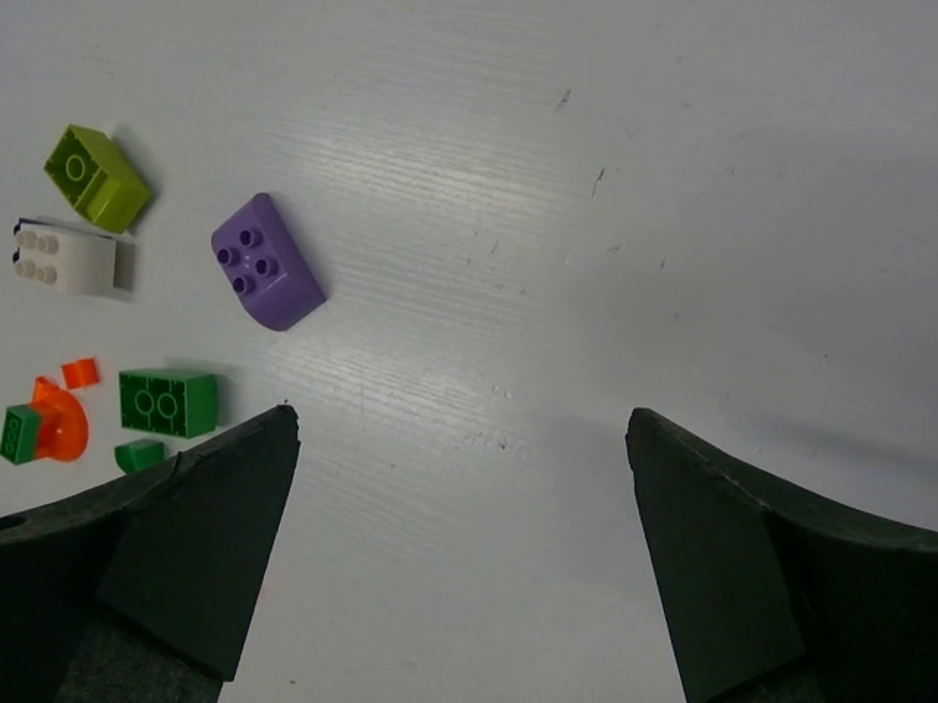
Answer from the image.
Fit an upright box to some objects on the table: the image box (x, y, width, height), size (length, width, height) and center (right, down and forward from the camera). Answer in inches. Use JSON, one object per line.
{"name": "purple toy block", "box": [211, 193, 114, 138], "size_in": [2.3, 1.4, 0.9], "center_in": [-3.8, -1.7, 11.1]}

